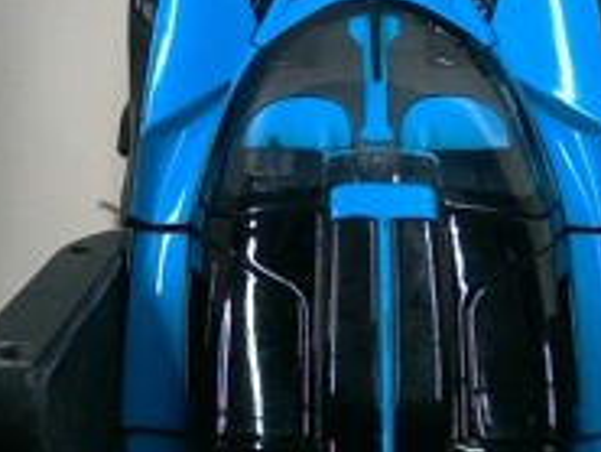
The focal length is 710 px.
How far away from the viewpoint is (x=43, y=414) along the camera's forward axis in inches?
2.65

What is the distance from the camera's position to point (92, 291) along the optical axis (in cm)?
8.1

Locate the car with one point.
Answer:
[378,125]

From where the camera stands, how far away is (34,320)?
0.073 meters

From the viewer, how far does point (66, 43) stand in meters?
0.225

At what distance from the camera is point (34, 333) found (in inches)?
2.80
